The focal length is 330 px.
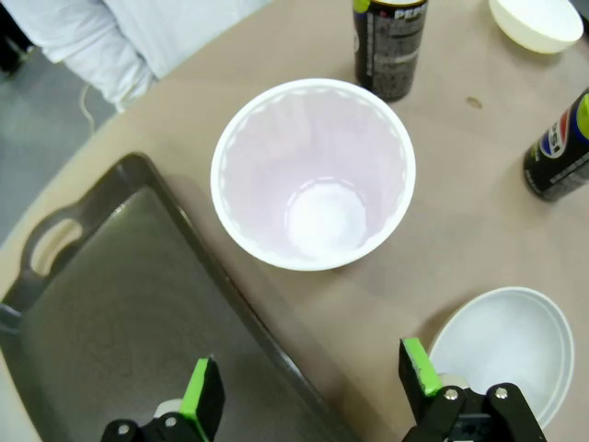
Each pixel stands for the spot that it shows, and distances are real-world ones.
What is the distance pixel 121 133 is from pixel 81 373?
0.22 metres

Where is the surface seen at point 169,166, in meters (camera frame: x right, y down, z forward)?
(-0.099, -0.052, 0.267)

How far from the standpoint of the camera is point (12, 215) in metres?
1.35

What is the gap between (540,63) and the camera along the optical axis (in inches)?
10.81

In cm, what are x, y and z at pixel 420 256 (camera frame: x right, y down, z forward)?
(10.1, 2.1, 24.0)

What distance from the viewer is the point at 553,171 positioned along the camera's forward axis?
195 mm

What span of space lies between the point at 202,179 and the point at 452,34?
29.8cm

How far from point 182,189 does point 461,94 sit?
26.6 centimetres

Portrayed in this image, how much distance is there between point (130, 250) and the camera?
25.0cm

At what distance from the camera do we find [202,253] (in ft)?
0.80

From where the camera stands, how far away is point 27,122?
1473mm

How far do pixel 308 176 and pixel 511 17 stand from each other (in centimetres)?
26.2

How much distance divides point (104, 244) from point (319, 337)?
191mm

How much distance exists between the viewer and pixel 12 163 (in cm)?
142.3

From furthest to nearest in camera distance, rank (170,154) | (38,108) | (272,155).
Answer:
1. (38,108)
2. (170,154)
3. (272,155)

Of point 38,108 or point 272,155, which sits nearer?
point 272,155

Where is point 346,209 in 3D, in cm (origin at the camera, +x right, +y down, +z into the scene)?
(4.3, -1.4, 23.8)

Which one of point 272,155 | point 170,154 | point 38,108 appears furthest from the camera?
point 38,108

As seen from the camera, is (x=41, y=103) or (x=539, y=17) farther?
(x=41, y=103)

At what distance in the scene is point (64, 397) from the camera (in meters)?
0.23

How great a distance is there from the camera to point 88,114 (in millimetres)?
1417

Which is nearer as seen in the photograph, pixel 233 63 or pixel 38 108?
pixel 233 63

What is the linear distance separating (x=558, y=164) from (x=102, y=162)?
0.38 metres
